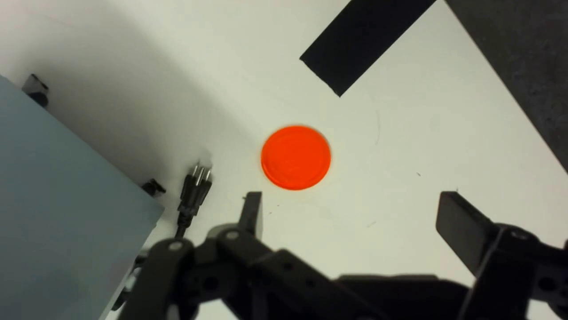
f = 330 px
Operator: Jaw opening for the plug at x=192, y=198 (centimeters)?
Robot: 2.1 cm
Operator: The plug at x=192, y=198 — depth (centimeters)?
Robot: 31.1 cm
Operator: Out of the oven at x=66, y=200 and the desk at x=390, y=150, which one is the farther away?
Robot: The desk
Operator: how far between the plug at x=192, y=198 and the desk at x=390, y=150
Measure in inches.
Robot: 7.7 in
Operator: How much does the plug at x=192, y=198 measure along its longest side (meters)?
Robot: 0.065 m
